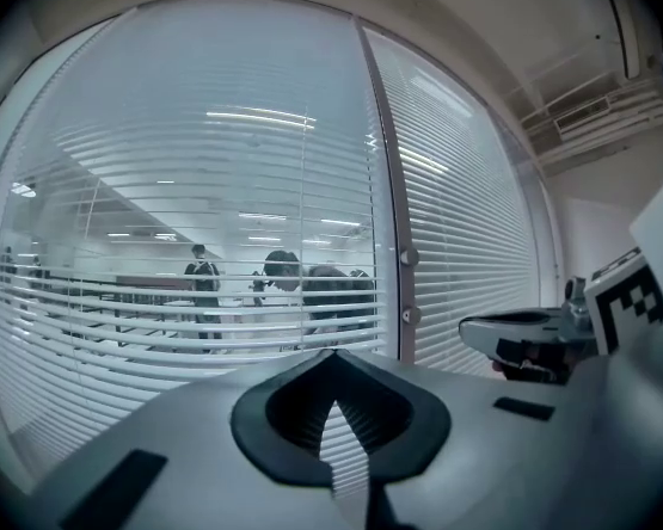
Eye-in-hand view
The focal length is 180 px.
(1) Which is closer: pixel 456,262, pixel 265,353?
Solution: Pixel 265,353, by the look of it.
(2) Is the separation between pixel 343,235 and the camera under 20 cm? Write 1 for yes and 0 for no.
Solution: 0
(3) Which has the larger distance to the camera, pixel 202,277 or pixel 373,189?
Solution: Farther: pixel 373,189
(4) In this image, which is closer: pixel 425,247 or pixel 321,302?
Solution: Pixel 321,302.
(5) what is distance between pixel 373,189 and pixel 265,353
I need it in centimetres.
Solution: Straight line: 31.2 cm.
